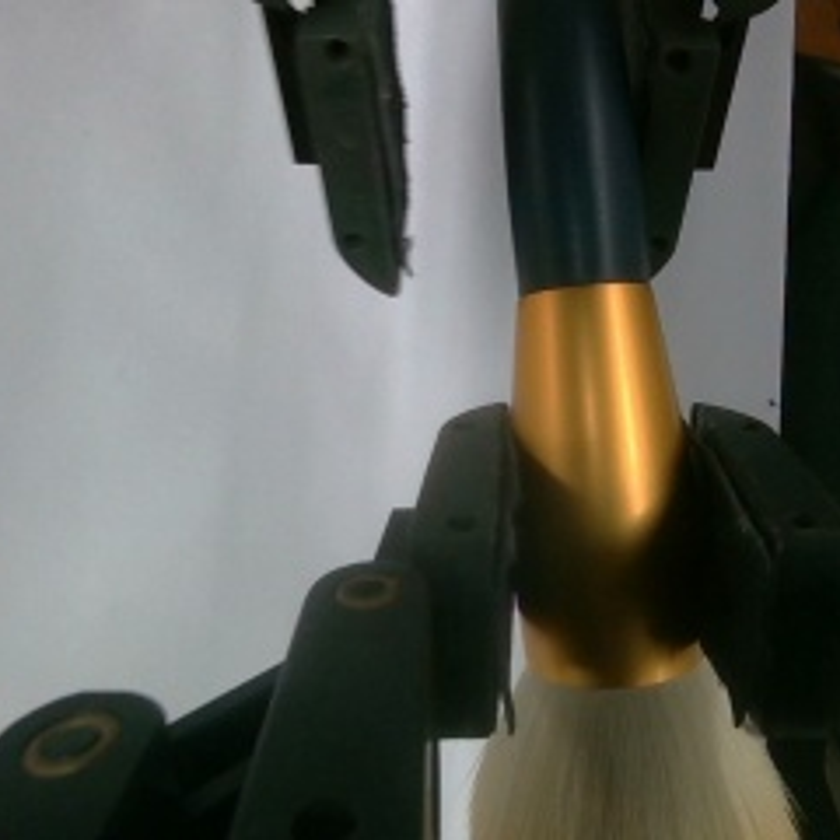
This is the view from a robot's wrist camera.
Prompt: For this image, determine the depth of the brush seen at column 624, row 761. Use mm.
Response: 75 mm.

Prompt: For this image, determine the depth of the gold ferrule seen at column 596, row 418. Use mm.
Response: 78 mm.

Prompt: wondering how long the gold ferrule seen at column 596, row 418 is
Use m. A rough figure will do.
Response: 0.04 m.

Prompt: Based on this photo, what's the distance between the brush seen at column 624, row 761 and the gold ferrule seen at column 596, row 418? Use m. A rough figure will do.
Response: 0.03 m.

